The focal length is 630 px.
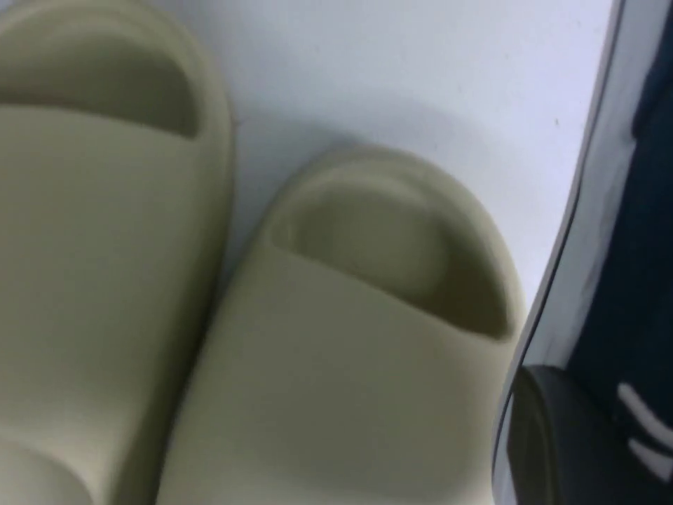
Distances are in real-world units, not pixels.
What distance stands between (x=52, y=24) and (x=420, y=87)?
11.9 centimetres

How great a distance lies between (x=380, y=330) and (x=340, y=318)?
12 millimetres

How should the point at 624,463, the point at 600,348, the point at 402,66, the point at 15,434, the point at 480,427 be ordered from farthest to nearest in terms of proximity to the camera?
the point at 402,66 > the point at 480,427 > the point at 15,434 > the point at 600,348 > the point at 624,463

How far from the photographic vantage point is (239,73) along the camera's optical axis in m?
0.217

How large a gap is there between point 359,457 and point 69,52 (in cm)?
14.9

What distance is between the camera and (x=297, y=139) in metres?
0.220

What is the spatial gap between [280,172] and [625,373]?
0.141 meters

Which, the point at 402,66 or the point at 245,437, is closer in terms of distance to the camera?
the point at 245,437

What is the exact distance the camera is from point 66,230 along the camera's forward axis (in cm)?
16.6

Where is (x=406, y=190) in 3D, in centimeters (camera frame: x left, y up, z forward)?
(-2.2, 2.0, 20.3)

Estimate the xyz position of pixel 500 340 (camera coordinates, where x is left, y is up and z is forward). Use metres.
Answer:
(-0.050, -0.027, 0.196)

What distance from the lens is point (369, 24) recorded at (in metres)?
0.216

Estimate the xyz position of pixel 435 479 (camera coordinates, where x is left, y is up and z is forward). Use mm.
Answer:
(-26, -60, 171)

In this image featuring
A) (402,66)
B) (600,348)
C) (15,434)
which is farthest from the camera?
(402,66)

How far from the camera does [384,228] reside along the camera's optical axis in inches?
8.14

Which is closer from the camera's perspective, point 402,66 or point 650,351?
point 650,351

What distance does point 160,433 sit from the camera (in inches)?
7.13

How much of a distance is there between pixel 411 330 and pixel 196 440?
6.6cm

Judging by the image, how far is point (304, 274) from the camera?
0.181 meters

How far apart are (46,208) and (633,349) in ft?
0.468

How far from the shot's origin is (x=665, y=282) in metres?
0.101

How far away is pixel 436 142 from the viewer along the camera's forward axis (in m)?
0.221

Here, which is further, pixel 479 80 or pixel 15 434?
pixel 479 80
